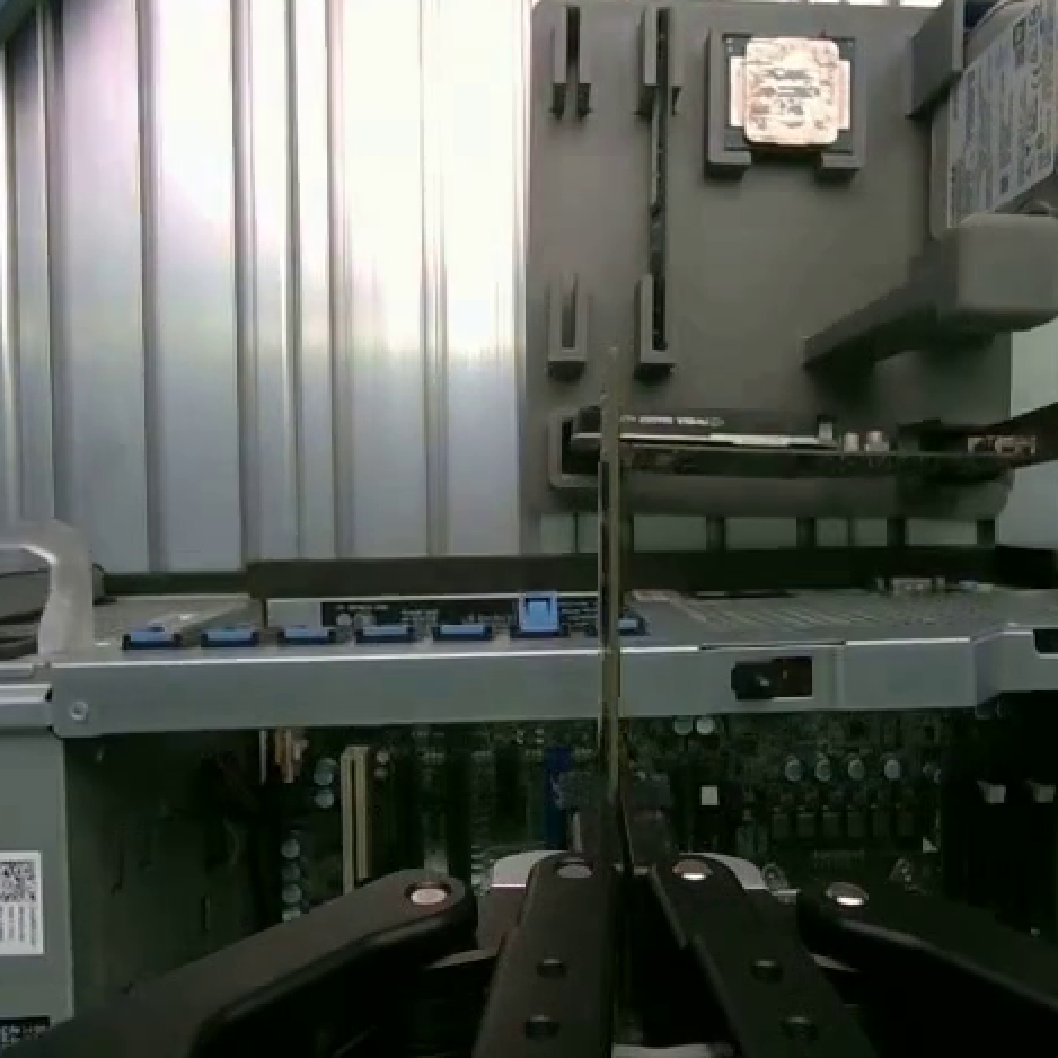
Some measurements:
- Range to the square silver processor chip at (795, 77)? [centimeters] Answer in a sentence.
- It's about 35.8 cm away.
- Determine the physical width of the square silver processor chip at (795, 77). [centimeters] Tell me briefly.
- Just about 4.4 cm.
